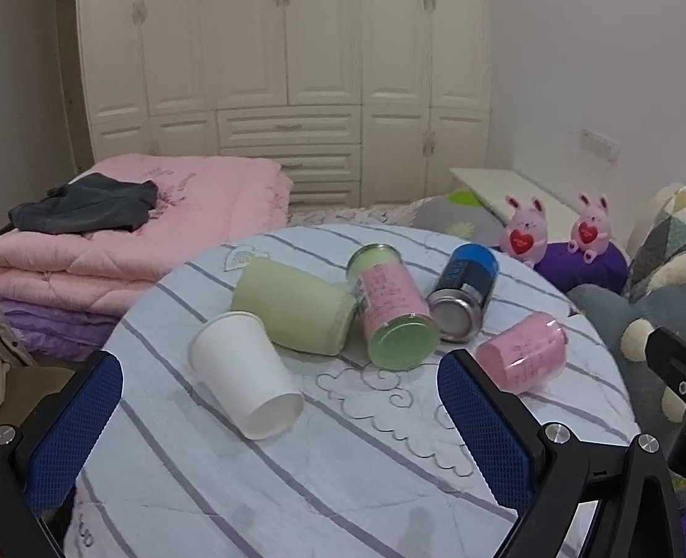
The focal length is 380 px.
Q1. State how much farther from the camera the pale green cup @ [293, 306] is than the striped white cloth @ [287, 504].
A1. 11.1 centimeters.

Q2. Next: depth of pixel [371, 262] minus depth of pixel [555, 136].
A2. -105.0 centimeters.

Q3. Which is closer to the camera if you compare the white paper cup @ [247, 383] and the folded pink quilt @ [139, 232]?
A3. The white paper cup.

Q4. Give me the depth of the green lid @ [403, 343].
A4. 33.0 centimeters.

